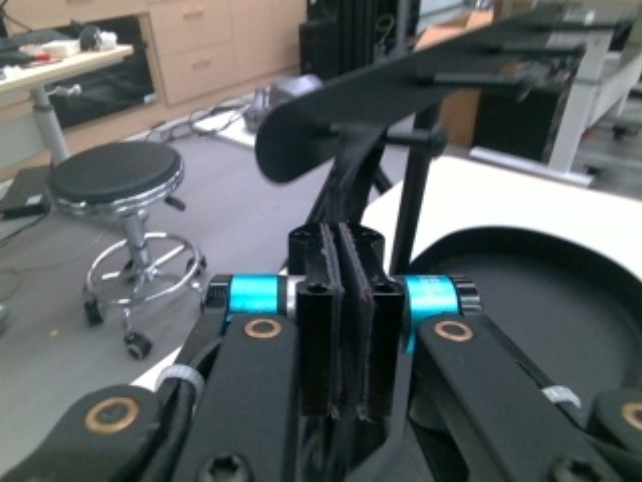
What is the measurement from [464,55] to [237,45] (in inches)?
116.89

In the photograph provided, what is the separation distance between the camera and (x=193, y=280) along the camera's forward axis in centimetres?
128.1

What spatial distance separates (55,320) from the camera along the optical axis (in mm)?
1213

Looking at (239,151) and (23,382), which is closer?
(23,382)

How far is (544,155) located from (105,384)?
1.87 metres

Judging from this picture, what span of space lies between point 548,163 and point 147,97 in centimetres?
211.3

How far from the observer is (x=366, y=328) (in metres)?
0.08

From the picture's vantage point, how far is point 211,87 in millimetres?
2786

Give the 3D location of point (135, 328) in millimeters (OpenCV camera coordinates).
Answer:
(-509, 239, 1159)

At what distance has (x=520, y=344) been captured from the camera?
0.30m

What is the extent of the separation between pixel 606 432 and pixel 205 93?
9.788 feet

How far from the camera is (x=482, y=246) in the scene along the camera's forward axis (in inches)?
14.85

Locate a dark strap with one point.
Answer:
(348,185)

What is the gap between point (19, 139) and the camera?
1473mm

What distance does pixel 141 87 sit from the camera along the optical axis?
7.945 feet

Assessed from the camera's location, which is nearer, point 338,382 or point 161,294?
point 338,382

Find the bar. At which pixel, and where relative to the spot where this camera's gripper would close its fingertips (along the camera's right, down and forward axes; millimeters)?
(426,81), offset (40, -71, 62)

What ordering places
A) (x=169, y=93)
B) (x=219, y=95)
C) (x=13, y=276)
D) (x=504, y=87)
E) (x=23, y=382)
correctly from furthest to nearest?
1. (x=219, y=95)
2. (x=169, y=93)
3. (x=13, y=276)
4. (x=23, y=382)
5. (x=504, y=87)

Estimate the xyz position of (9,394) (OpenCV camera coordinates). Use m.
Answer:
(-0.762, 0.375, 1.005)
